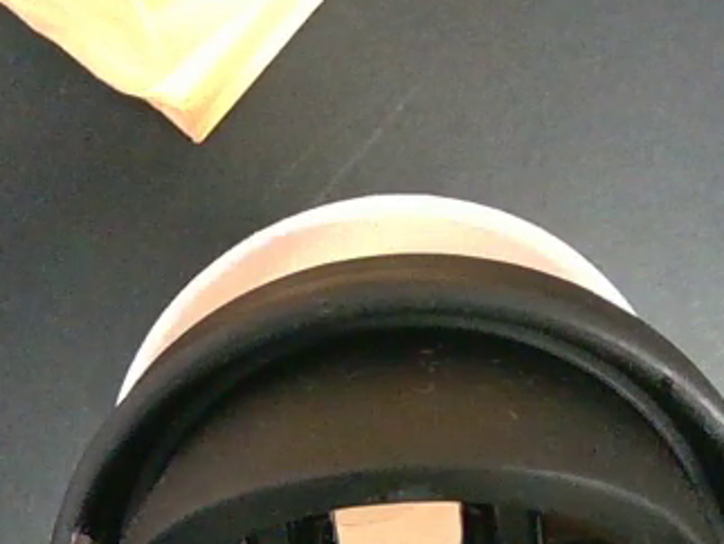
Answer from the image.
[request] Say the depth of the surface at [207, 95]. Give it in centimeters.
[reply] 20.9cm
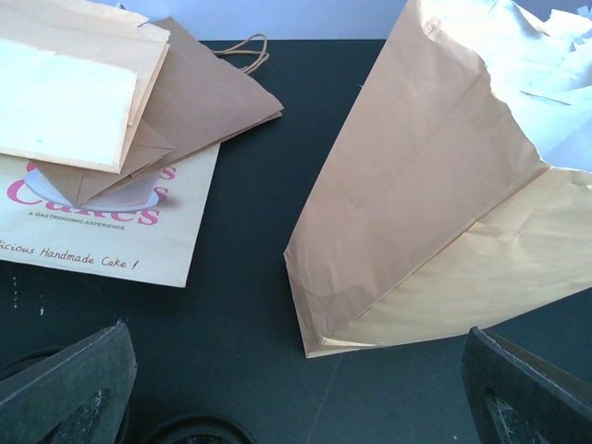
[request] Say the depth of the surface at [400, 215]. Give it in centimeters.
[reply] 18.8cm
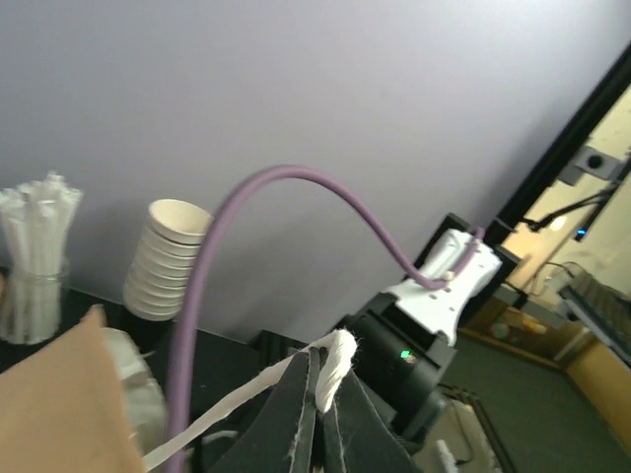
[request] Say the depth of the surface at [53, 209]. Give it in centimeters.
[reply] 44.2cm
